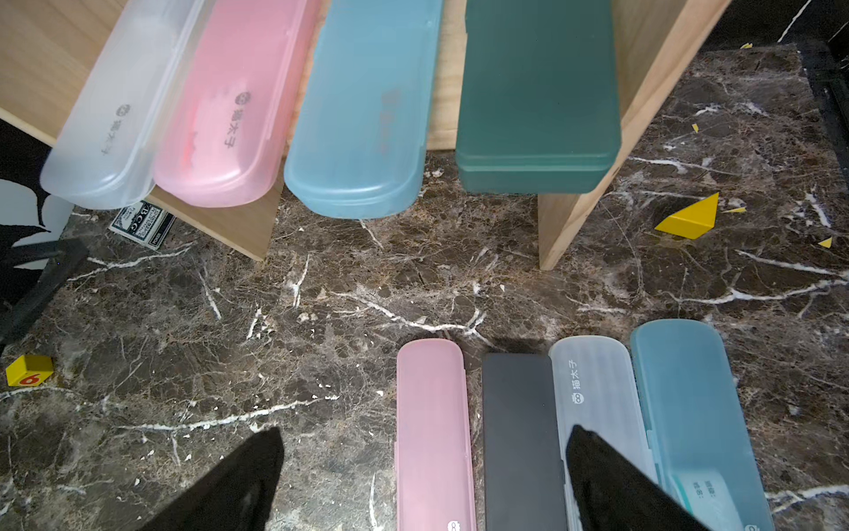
Q1. How far forward is the light blue case near (355, 163), measured from the fingertips along where the gripper points? In centimeters, please.
A1. 9.5

Q2. How far forward is the teal case near (537, 129), measured from the fingertips along where the gripper points? In centimeters, please.
A2. 8.1

Q3. Looking at the wrist feed, should the fingers be moved up or down to point at the light blue case near (355, 163)?
A3. up

Q4. Which way, up or down in its own camera frame, should the end effector shift to point directly at the teal case near (537, 129)?
A4. up

